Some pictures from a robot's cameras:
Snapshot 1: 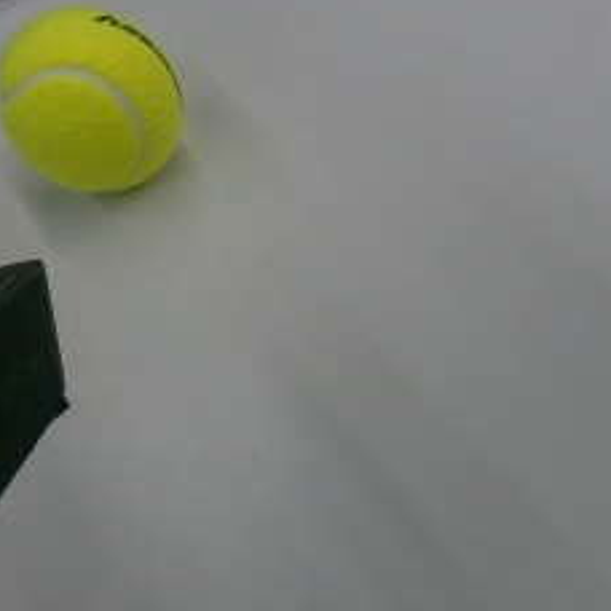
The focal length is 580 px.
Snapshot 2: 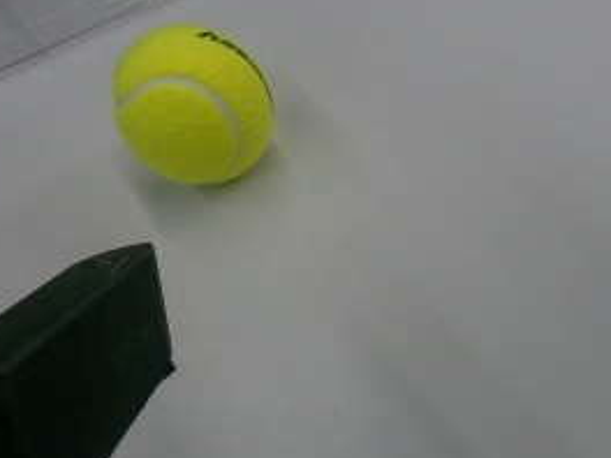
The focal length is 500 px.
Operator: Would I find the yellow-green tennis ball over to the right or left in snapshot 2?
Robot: Left.
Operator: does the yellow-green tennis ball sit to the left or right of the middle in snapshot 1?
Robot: Left.
